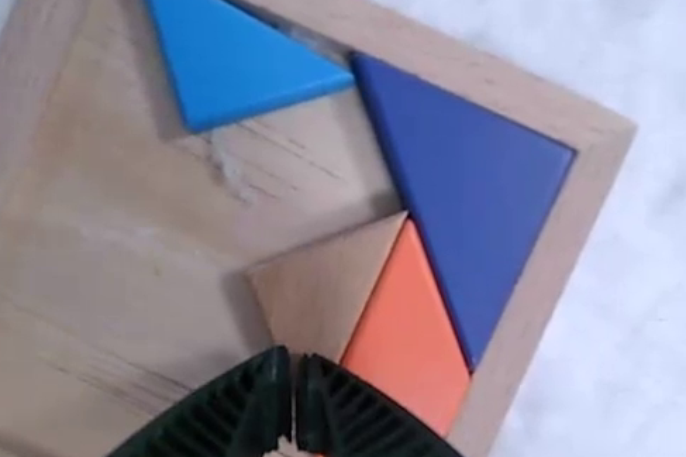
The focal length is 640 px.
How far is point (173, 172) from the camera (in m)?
0.132
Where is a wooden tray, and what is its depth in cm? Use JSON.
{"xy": [72, 294], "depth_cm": 13.3}
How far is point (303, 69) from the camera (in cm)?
12.5
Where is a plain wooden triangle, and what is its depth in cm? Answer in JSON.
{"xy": [313, 292], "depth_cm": 12.7}
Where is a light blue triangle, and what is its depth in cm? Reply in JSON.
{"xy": [235, 68], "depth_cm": 12.4}
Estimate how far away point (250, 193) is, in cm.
13.3
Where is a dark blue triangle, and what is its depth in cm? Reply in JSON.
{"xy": [479, 179], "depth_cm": 12.7}
